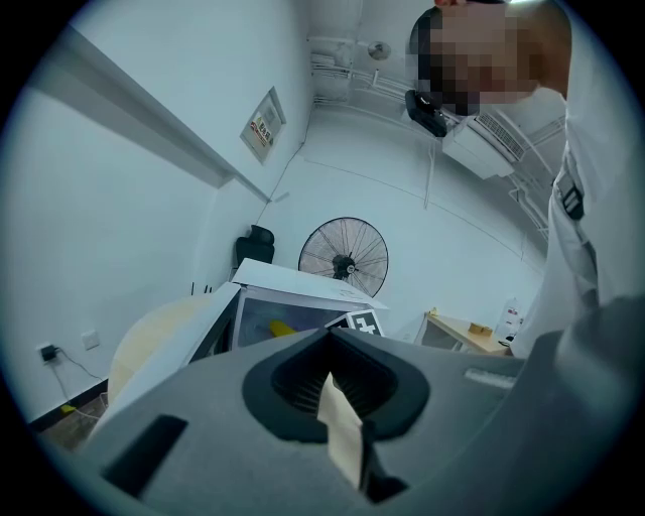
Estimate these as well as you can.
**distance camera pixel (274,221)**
1.71m.

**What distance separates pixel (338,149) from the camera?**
1.66m.

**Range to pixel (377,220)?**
1.68m.

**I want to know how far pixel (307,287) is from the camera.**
0.41m.

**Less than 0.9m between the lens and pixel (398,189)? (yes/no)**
No.

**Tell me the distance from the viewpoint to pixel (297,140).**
1.60m.

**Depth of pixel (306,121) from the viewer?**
1.58m.

